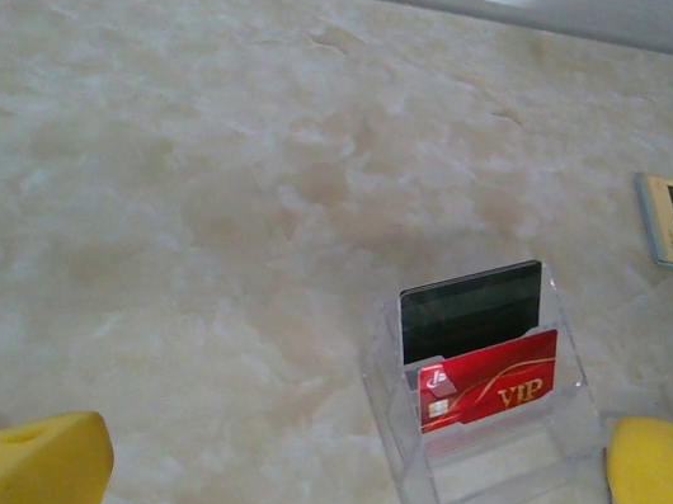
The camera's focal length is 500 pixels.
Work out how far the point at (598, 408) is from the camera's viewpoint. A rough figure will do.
about 31 centimeters

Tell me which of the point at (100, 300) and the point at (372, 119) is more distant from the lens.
the point at (372, 119)

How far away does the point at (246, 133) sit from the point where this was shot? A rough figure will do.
about 35 centimeters

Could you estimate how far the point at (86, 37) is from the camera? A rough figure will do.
about 37 centimeters

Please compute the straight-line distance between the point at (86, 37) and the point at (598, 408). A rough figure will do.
about 44 centimeters

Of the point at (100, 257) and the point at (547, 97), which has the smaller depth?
the point at (100, 257)

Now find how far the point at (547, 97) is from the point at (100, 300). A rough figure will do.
about 39 centimeters

